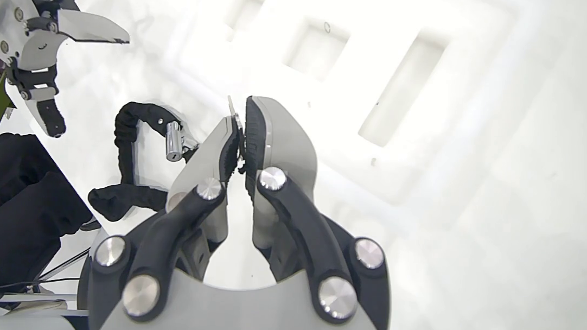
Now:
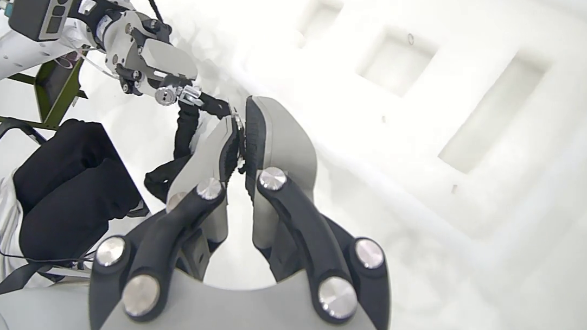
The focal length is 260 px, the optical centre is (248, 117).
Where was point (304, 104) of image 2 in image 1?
[237, 96]
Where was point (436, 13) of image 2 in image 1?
[349, 1]
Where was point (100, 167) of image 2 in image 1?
[42, 182]
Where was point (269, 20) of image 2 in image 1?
[197, 15]
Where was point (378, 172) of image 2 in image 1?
hidden
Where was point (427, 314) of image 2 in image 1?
hidden
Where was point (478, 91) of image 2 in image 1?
[387, 71]
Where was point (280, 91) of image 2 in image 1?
[214, 86]
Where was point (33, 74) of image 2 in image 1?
out of view
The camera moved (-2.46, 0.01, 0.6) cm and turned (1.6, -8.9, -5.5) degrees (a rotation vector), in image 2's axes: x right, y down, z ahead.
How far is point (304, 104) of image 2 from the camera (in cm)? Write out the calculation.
Match in image 1: (237, 96)
Lens distortion: small
With the camera's turn undone = (237, 96) rotated by (-1.6, 8.9, 5.5) degrees = (279, 104)
Disparity in x = 279 - 304 = -25 px
Pixels from centre = 279 - 248 = 31 px
Depth = (focal length * move right - pixels from centre * move ahead) / disparity = (260 * (-2.46) - 31 * 0.6) / (-25) = (-639.6 - 18.6) / (-25) = -658.2 / (-25) = 26.3 cm
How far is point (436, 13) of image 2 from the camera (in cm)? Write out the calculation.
Match in image 1: (349, 1)
Lens distortion: too large to triangulate
Depth by eye ~ 20.8 cm
